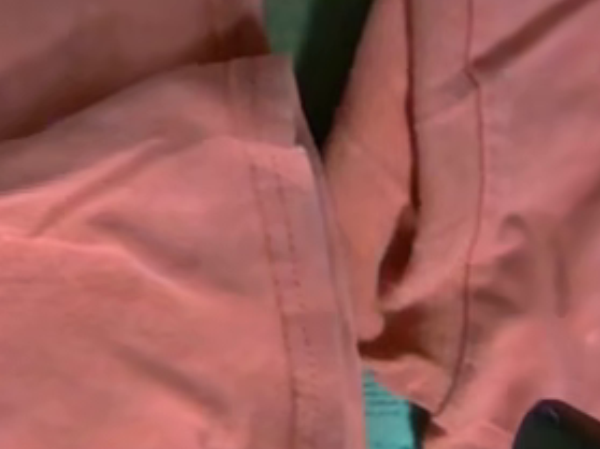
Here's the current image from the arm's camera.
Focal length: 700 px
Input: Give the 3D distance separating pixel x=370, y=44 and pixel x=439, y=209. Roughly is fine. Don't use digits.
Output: Four centimetres
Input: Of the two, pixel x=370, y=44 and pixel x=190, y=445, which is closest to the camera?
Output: Pixel x=370, y=44
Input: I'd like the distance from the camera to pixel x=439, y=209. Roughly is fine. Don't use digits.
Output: Seventeen centimetres
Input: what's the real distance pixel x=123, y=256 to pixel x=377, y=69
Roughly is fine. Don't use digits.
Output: Eight centimetres
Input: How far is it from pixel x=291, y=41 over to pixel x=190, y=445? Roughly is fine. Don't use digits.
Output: Eleven centimetres
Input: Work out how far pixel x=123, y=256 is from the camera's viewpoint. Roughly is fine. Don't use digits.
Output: Eighteen centimetres
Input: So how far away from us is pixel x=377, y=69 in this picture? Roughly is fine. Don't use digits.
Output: Sixteen centimetres
